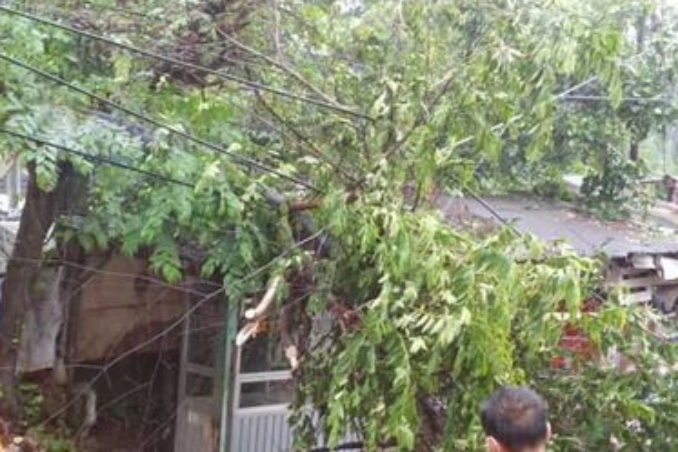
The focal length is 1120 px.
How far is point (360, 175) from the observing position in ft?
20.0

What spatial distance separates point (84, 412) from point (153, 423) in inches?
25.6

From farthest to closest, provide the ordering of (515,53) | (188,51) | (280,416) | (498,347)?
(280,416), (188,51), (515,53), (498,347)

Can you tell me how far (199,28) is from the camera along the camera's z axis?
7.01 m

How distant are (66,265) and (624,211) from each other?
6093 millimetres

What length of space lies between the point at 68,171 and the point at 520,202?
550 cm

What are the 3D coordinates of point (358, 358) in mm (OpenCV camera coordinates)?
(95, 643, 5416)

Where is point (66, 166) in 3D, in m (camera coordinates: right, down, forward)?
(-1.75, -0.39, 7.13)

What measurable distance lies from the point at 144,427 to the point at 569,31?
462cm

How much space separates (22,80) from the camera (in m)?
6.42

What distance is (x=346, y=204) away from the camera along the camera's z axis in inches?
229

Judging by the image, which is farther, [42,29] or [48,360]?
[48,360]

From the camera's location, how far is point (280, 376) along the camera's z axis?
8.33 meters

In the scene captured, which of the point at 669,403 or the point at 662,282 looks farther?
the point at 662,282

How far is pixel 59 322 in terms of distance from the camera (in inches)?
318

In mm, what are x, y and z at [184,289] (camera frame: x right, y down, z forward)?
(-1096, 451, 7876)

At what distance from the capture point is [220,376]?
7.85 metres

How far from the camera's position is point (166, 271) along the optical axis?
21.6 feet

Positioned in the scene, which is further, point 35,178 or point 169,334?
point 169,334

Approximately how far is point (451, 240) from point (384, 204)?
47 centimetres

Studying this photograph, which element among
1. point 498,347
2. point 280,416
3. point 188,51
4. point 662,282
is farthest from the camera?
point 662,282

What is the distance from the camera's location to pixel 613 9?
650cm

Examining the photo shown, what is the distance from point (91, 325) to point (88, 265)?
1.51 ft
